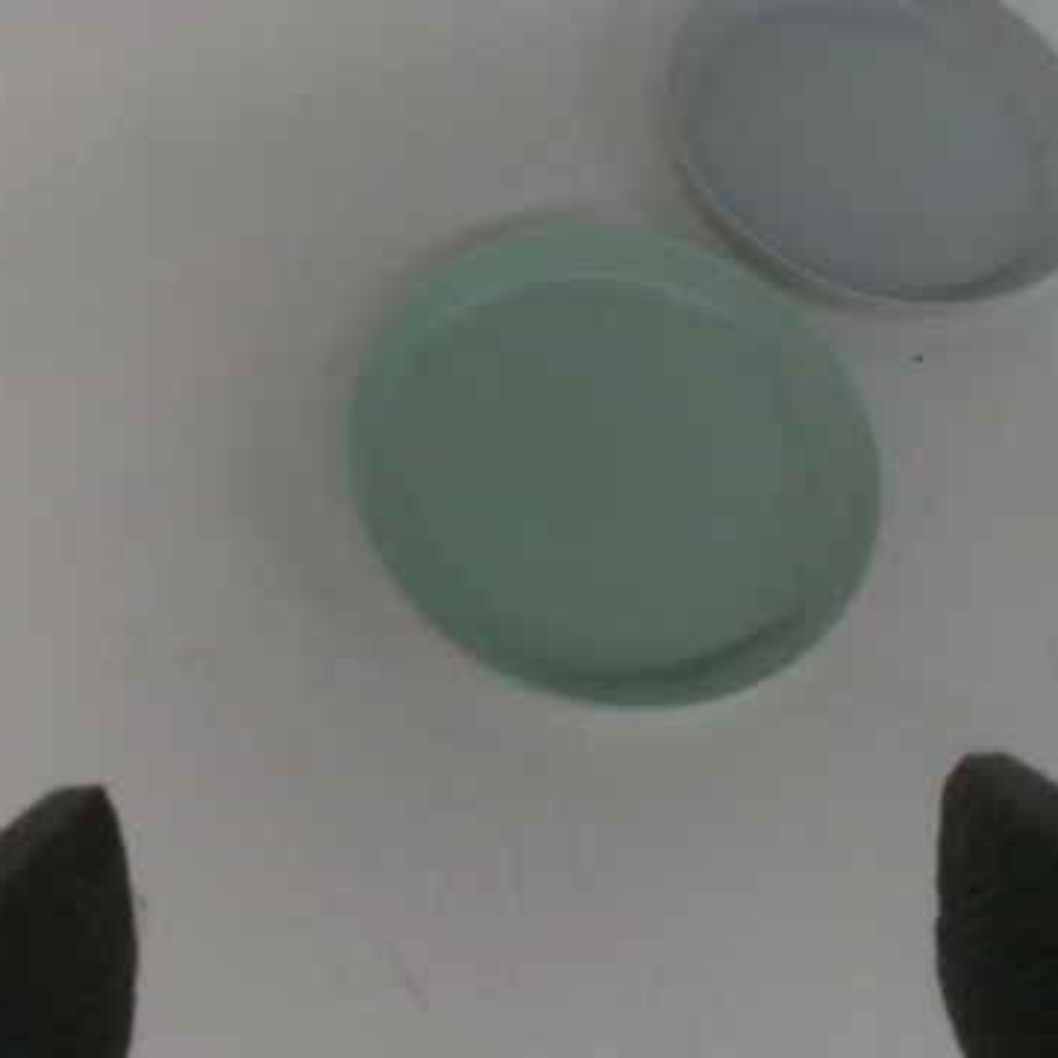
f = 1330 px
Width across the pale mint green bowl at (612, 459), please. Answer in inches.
It measures about 7.2 in.

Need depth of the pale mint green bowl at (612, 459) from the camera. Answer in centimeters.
It's about 46.4 cm away.

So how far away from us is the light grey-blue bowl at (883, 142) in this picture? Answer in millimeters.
Depth: 585 mm.

